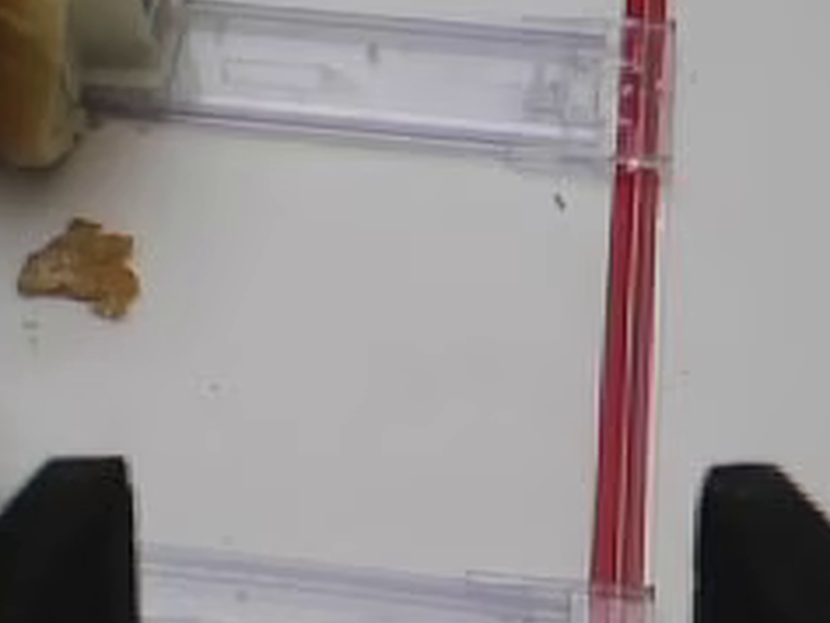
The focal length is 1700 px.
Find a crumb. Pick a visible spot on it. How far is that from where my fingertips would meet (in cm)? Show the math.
Where the fingertips would meet: at (416, 595), depth ≈ 11.9 cm
Crumb: at (85, 264), depth ≈ 37.0 cm
Ahead = object depth − fingertip depth = 37.0 − 11.9 = 25.1 cm
Right of the fingertips ≈ -7.2 cm
Down from the fingertips ≈ -0.2 cm
Distance = √(ahead² + right² + down²) = √(25.1² + (-7.2)² + (-0.2)²) = 26.1 cm
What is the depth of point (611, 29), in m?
0.404
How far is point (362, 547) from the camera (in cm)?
33.6
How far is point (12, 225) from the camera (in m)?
0.376
